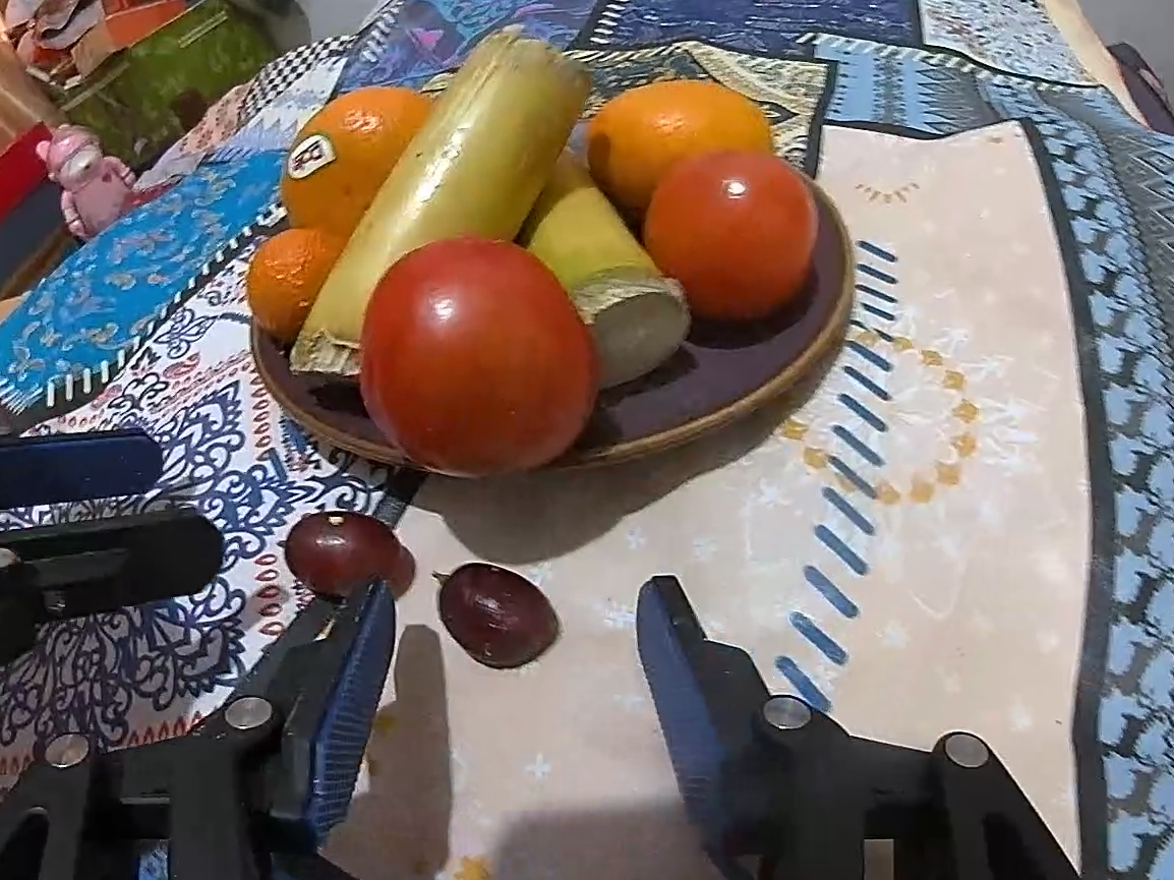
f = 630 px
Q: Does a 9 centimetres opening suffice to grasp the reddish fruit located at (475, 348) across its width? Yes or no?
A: Yes
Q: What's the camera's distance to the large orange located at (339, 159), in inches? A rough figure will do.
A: 7 inches
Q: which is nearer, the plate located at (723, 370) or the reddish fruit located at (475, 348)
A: The reddish fruit
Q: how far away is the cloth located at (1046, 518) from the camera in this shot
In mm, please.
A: 103 millimetres
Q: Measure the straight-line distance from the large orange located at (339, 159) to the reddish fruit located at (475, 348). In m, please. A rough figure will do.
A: 0.11 metres
